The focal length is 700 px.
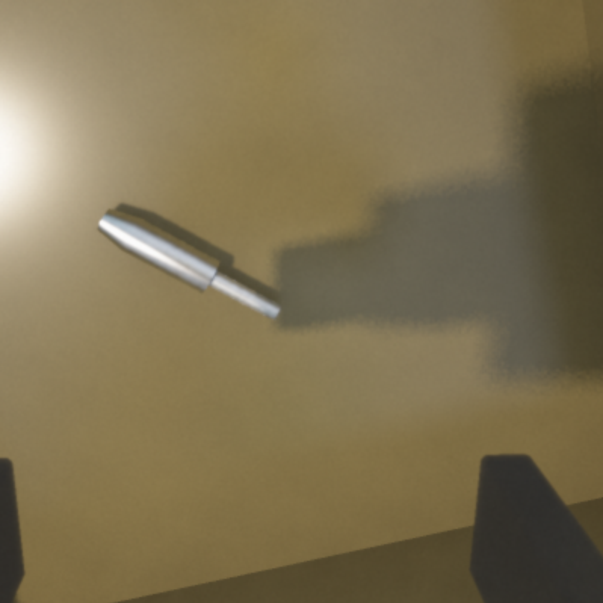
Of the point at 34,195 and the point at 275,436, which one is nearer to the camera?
the point at 34,195

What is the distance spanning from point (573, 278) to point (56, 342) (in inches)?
4.91

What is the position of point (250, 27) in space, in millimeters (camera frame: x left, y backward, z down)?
(11, -147, -58)

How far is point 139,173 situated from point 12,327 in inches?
1.97

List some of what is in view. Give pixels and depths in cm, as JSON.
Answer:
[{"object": "plug", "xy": [179, 260], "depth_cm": 15.5}, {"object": "bin", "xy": [333, 168], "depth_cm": 15.8}]

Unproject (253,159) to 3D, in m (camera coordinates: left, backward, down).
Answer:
(0.011, -0.156, -0.032)

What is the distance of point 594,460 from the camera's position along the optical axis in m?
0.185

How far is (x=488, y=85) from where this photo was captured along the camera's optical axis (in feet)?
0.503

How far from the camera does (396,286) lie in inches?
6.60

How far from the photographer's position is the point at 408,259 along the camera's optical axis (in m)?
0.165

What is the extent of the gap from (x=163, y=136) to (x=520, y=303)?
3.62 inches

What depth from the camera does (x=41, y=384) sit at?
6.78 inches

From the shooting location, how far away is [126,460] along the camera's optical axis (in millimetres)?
180

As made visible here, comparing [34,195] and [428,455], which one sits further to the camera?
[428,455]

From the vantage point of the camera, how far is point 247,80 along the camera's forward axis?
15.1 centimetres

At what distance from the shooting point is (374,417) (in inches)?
7.04

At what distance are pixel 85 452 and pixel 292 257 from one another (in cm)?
7.4
